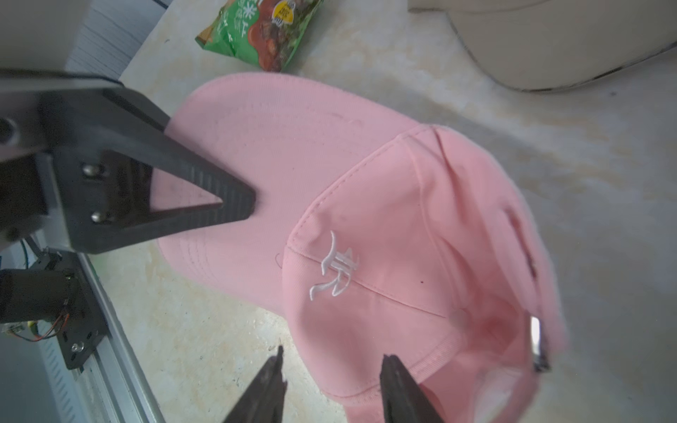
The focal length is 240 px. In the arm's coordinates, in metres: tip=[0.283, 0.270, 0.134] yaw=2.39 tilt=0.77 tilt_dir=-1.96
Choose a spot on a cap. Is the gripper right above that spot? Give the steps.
Cap: pixel (386, 245)
Spot straight below the gripper: (371, 329)
Error right in the image ≈ 0.015 m
Error up in the image ≈ 0.053 m
Image right, in the arm's axes = (cos(yaw), sin(yaw)) = (cos(2.39), sin(2.39)) = (-0.731, 0.683)
Image up, in the arm's axes = (-sin(yaw), cos(yaw)) = (-0.683, -0.731)
Move = error right · image right + error up · image up = 0.015 · (-0.731, 0.683) + 0.053 · (-0.683, -0.731) = (-0.047, -0.028) m
Target = tip + move = (0.283, 0.270) + (-0.047, -0.028) = (0.236, 0.242) m
Distance to move = √((-0.047)² + (-0.028)²) = 0.055 m
Lined up (within 0.02 m)? 0.055 ≥ 0.02, so no
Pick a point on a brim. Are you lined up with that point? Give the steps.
Brim: pixel (553, 44)
Spot straight below the gripper: (371, 329)
Error right in the image ≈ 0.143 m
Error up in the image ≈ 0.198 m
Image right, in the arm's axes = (cos(yaw), sin(yaw)) = (cos(2.39), sin(2.39)) = (-0.731, 0.683)
Image up, in the arm's axes = (-sin(yaw), cos(yaw)) = (-0.683, -0.731)
Move = error right · image right + error up · image up = 0.143 · (-0.731, 0.683) + 0.198 · (-0.683, -0.731) = (-0.240, -0.047) m
Target = tip + move = (0.283, 0.270) + (-0.240, -0.047) = (0.043, 0.223) m
Distance to move = √((-0.240)² + (-0.047)²) = 0.245 m
Lined up (within 0.02 m)? 0.245 ≥ 0.02, so no
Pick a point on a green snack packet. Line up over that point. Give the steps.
Green snack packet: pixel (257, 30)
Spot straight below the gripper: (371, 329)
Error right in the image ≈ -0.116 m
Error up in the image ≈ 0.282 m
Image right, in the arm's axes = (cos(yaw), sin(yaw)) = (cos(2.39), sin(2.39)) = (-0.731, 0.683)
Image up, in the arm's axes = (-sin(yaw), cos(yaw)) = (-0.683, -0.731)
Move = error right · image right + error up · image up = -0.116 · (-0.731, 0.683) + 0.282 · (-0.683, -0.731) = (-0.108, -0.285) m
Target = tip + move = (0.283, 0.270) + (-0.108, -0.285) = (0.175, -0.015) m
Distance to move = √((-0.108)² + (-0.285)²) = 0.305 m
Already lined up (within 0.02 m)? 0.305 ≥ 0.02, so no
